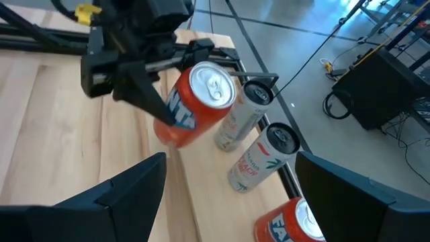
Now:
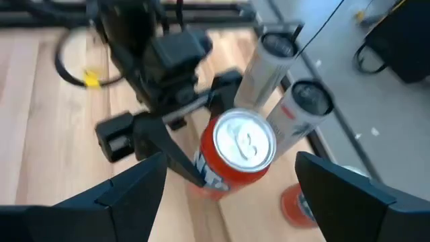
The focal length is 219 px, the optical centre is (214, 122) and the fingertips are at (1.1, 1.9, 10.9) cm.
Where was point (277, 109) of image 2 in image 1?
[254, 145]
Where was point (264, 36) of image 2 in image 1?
[246, 85]
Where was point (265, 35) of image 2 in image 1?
[247, 84]
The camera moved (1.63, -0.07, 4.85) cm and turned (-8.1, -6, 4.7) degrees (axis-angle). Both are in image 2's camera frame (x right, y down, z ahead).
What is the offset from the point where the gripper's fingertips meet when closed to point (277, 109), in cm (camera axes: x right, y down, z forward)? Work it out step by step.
Same point in image 1: (254, 145)
Lens distortion: small
Corrected for the turn = (254, 145) rotated by (8.1, 6, -4.7) degrees = (279, 110)
Disparity in x = 279 - 277 = 2 px, too small to triangulate
Depth by eye ≈ 28.8 cm
Right of the camera = (x - centre x) * depth / focal length = (277 - 214) * 28.8 / 219 = 8.3 cm
Down from the camera = (y - centre y) * depth / focal length = (109 - 122) * 28.8 / 219 = -1.7 cm
From the fingertips = (right, down, depth) - fingertips = (8.3, -1.7, 28.8) - (1.1, 1.9, 10.9) = (7.2, -3.6, 17.9) cm
Between the fingers? no
